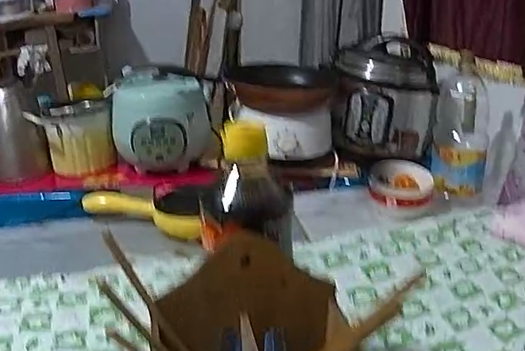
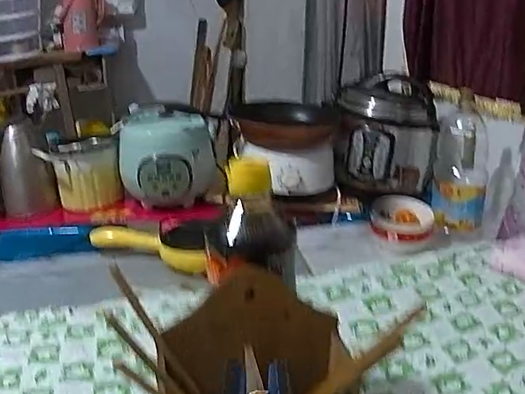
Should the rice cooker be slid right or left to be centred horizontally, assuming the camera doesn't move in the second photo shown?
right
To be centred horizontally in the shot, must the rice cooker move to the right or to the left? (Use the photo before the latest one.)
right
